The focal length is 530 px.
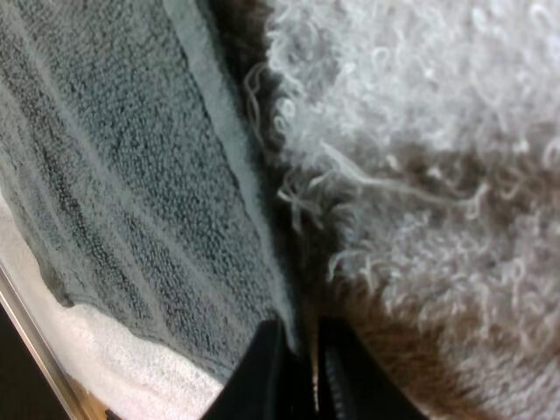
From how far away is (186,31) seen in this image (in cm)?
9.8

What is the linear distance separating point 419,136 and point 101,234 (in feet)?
0.511

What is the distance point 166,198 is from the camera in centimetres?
13.9

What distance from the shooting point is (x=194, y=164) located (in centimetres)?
12.0

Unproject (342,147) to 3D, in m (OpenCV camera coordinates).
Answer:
(0.009, -0.011, 0.085)

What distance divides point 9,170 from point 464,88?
0.262 m

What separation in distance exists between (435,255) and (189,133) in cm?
6.0

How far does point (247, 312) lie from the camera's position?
13.5 cm

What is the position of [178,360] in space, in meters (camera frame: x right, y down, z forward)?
(-0.043, 0.057, 0.214)

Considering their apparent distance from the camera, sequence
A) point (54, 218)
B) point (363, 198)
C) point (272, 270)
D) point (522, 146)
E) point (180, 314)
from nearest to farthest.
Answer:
point (522, 146)
point (363, 198)
point (272, 270)
point (180, 314)
point (54, 218)

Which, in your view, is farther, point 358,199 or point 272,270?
point 272,270

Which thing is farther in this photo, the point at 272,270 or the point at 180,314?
the point at 180,314

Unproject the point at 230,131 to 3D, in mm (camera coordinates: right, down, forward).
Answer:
(-11, -17, 104)

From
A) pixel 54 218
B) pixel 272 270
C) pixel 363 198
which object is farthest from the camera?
pixel 54 218

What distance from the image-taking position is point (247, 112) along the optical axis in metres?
0.099

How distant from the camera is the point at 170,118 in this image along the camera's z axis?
0.119 meters

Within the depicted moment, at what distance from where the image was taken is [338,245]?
0.099 meters

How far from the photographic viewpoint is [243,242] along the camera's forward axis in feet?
0.393

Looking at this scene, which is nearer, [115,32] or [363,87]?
[363,87]

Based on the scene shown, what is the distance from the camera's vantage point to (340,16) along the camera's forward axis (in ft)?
0.242

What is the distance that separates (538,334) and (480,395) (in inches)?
0.85

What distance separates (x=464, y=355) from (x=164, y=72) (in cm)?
8.0

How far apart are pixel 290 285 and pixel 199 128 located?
38 mm
